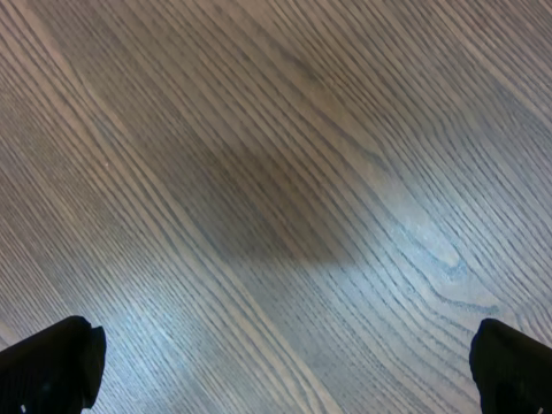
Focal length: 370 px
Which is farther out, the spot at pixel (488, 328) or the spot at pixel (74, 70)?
The spot at pixel (74, 70).

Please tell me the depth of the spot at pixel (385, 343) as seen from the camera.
Approximately 246 mm.

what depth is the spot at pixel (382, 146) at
Approximately 237 mm.

